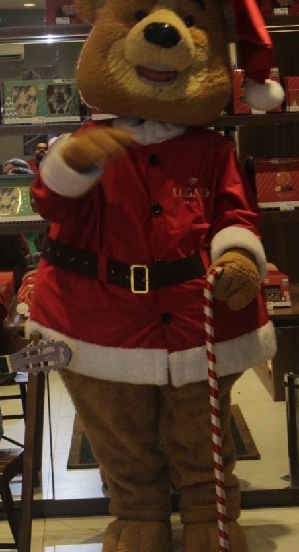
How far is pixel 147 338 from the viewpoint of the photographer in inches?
102

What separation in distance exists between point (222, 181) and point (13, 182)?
1060 mm

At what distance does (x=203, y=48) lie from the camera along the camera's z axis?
8.23 feet

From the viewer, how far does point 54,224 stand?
8.86 ft

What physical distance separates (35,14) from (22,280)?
2.93 ft

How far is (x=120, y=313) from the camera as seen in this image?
2593 mm

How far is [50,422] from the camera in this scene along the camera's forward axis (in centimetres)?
321

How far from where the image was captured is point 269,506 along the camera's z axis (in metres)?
3.31

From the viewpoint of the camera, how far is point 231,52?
2714 mm

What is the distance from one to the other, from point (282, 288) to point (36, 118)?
985 millimetres

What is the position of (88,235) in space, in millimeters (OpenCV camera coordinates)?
(-157, -104, 2643)

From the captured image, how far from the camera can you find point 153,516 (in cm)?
279

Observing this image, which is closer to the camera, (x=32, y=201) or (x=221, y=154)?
(x=221, y=154)

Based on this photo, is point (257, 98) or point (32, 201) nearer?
point (257, 98)

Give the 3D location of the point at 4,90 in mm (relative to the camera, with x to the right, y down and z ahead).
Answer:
(-485, -621, 3407)

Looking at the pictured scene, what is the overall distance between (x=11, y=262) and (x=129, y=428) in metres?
0.98

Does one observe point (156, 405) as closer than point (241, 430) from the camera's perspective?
Yes

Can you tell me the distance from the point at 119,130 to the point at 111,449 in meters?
0.88

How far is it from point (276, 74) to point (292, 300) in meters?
0.75

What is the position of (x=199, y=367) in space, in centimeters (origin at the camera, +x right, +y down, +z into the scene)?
(12, 23, 260)

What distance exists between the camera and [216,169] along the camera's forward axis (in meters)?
2.64
